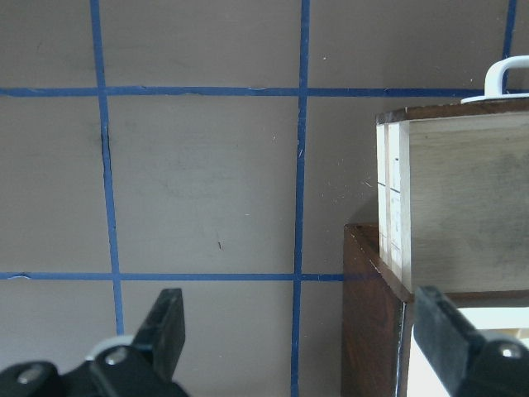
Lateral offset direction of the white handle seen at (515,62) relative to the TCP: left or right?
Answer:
Right
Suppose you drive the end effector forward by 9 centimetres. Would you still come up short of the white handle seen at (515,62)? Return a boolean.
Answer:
True
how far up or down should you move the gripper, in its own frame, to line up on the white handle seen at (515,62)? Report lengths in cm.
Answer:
11.3 centimetres up
